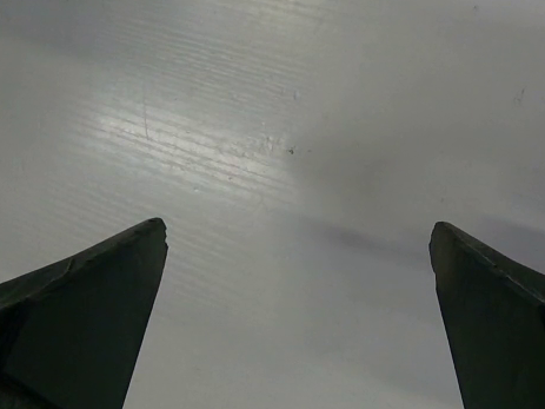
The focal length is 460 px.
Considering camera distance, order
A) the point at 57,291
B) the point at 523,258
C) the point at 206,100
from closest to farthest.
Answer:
1. the point at 57,291
2. the point at 523,258
3. the point at 206,100

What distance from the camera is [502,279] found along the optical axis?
92 millimetres

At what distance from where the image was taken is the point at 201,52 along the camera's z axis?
0.670 ft

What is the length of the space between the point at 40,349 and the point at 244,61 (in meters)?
0.144

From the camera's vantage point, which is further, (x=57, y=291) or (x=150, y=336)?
(x=150, y=336)

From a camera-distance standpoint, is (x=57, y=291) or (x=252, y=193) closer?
(x=57, y=291)

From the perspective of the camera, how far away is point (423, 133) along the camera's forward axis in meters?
0.184

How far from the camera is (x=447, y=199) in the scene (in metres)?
0.188

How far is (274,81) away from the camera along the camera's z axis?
7.77 inches

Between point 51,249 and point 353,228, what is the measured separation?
0.165m

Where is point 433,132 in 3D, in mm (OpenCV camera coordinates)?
(66, -29, 182)

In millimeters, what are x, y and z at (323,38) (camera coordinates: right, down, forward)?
(21, -69, 186)

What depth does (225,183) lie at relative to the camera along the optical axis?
0.218 m

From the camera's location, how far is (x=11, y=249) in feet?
0.884

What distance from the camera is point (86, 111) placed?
23.0cm

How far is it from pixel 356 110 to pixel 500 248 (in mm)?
83

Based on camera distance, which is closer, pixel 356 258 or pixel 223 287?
pixel 356 258

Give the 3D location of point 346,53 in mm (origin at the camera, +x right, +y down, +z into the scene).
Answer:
(30, -62, 185)

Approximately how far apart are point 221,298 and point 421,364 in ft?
0.329

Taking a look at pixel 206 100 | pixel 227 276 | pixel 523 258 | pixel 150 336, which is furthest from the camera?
pixel 150 336

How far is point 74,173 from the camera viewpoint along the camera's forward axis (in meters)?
0.243

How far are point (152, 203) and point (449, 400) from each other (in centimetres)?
16.9

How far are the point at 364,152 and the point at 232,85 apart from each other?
0.214 ft
